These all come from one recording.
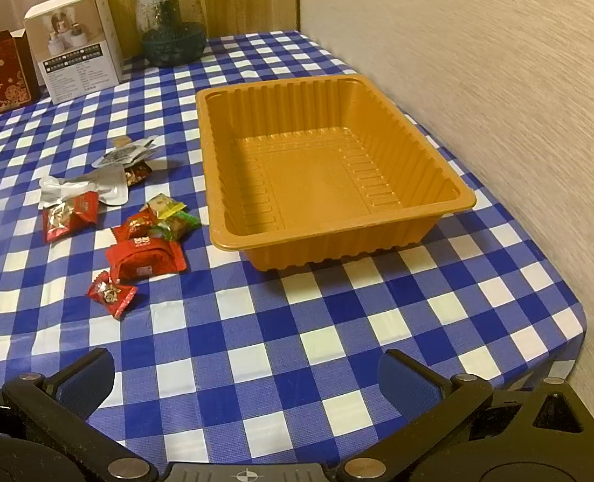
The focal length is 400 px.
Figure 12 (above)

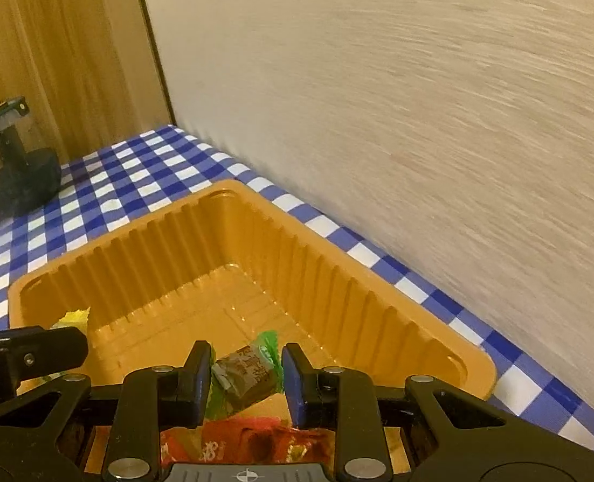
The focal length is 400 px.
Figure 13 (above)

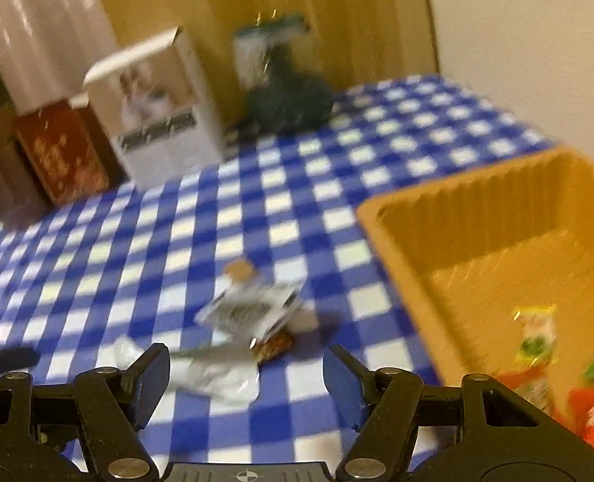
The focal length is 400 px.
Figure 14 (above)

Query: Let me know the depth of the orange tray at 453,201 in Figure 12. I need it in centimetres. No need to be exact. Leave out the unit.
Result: 31
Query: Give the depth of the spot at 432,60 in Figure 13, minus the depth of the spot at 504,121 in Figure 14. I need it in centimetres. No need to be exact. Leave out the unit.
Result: -26
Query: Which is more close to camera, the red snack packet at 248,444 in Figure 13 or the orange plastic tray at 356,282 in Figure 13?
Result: red snack packet
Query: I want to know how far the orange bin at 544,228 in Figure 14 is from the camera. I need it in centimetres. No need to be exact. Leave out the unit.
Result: 31
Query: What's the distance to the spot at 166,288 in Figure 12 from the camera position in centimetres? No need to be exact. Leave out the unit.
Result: 33
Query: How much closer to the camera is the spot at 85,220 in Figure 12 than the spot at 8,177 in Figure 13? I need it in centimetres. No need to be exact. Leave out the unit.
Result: 8
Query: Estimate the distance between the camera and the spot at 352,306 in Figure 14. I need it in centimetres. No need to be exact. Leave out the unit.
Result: 30
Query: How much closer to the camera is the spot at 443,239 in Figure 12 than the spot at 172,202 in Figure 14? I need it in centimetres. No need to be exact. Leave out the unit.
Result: 12
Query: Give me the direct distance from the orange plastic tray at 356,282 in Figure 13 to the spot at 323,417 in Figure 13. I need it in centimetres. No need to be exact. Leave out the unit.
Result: 14
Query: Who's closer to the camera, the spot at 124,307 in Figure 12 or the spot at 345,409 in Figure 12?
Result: spot at 345,409 in Figure 12
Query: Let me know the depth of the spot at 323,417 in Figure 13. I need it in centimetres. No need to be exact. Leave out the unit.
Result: 9
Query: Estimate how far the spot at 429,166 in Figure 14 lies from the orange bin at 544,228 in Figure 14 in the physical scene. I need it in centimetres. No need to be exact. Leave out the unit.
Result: 16
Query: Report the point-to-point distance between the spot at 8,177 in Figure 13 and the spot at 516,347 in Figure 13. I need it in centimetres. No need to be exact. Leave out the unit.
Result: 62
